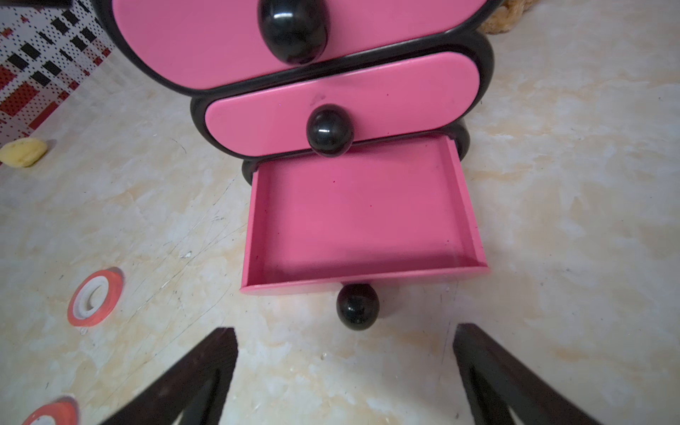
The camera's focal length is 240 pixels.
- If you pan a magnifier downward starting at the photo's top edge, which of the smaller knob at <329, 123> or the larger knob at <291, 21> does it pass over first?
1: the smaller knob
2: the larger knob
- 2: the larger knob
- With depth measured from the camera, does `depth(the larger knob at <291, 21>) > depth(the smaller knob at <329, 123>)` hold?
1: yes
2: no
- 2: no
